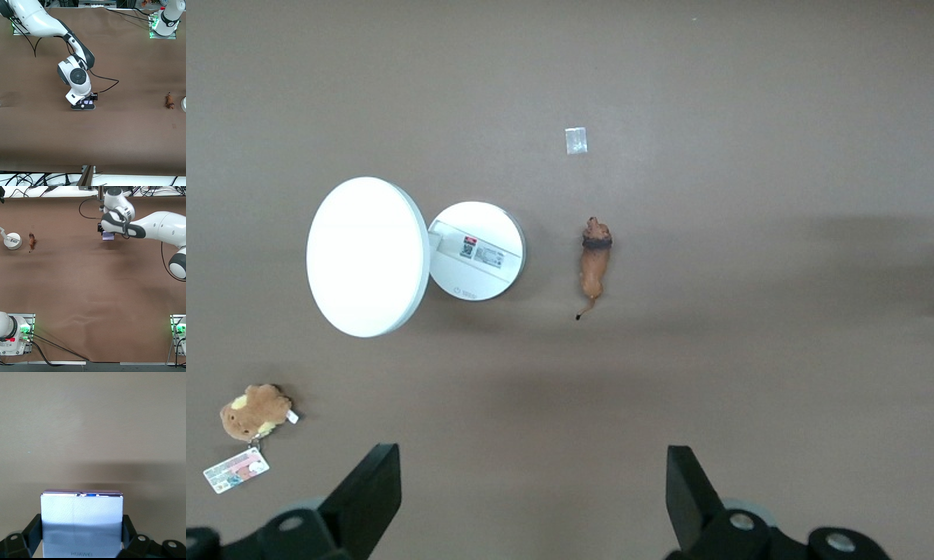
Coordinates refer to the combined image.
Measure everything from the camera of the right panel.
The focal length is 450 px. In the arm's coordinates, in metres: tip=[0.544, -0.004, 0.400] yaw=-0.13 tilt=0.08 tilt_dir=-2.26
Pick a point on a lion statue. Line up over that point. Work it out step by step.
Lion statue: pixel (593, 266)
Spot straight below the gripper: (569, 282)
Error right in the image ≈ 0.029 m
Error up in the image ≈ 0.026 m
Image right, in the arm's axes = (cos(yaw), sin(yaw)) = (cos(-0.13), sin(-0.13)) = (0.992, -0.130)
Image up, in the arm's axes = (-sin(yaw), cos(yaw)) = (0.130, 0.992)
Move = error right × image right + error up × image up = 0.029 × (0.992, -0.130) + 0.026 × (0.130, 0.992) = (0.032, 0.022) m
Goal = tip + move = (0.544, -0.004) + (0.032, 0.022) = (0.576, 0.018) m
Distance to move = √(0.032² + 0.022²) = 0.039 m
Lined up to begin with (within 0.02 m)? 0.039 ≥ 0.02, so no
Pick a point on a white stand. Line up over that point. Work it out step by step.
White stand: pixel (373, 256)
Spot straight below the gripper: (569, 282)
Error right in the image ≈ -0.133 m
Error up in the image ≈ 0.060 m
Image right, in the arm's axes = (cos(yaw), sin(yaw)) = (cos(-0.13), sin(-0.13)) = (0.992, -0.130)
Image up, in the arm's axes = (-sin(yaw), cos(yaw)) = (0.130, 0.992)
Move = error right × image right + error up × image up = -0.133 × (0.992, -0.130) + 0.060 × (0.130, 0.992) = (-0.124, 0.077) m
Goal = tip + move = (0.544, -0.004) + (-0.124, 0.077) = (0.420, 0.073) m
Distance to move = √((-0.124)² + 0.077²) = 0.146 m
Lined up to begin with (within 0.02 m)? 0.146 ≥ 0.02, so no
